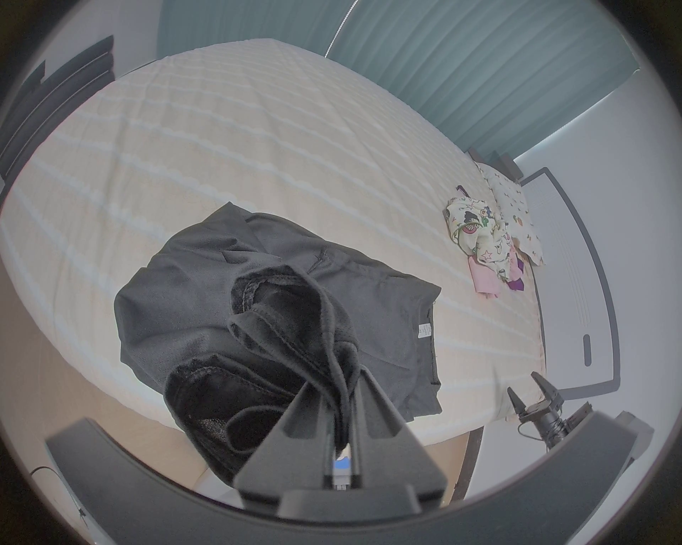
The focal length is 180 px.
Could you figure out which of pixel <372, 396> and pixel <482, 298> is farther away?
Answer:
pixel <482, 298>
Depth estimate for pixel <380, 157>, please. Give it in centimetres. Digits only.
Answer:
38.4
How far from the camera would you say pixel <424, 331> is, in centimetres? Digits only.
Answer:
26.9
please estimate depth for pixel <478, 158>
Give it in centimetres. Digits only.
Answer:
116.0
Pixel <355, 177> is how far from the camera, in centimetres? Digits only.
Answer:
31.5
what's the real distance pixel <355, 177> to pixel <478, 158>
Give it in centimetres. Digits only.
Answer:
162.5
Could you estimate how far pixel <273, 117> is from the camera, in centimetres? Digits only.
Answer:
27.9
